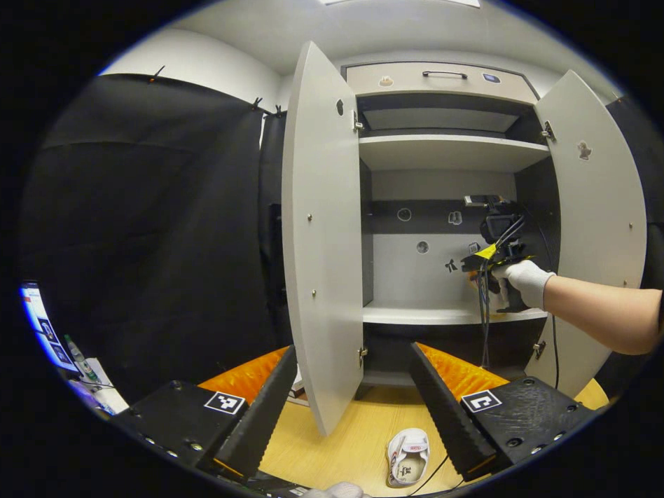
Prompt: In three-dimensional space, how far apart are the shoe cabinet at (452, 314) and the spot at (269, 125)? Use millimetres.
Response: approx 1264 mm

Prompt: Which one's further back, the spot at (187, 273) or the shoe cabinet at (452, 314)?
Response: It would be the spot at (187, 273).

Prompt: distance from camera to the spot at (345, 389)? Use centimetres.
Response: 35.7 cm from the camera.

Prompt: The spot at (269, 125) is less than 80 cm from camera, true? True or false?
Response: False.

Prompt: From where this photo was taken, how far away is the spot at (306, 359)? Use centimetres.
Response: Somewhere near 23.7 cm.

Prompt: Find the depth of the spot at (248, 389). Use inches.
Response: I'd estimate 3.6 in.

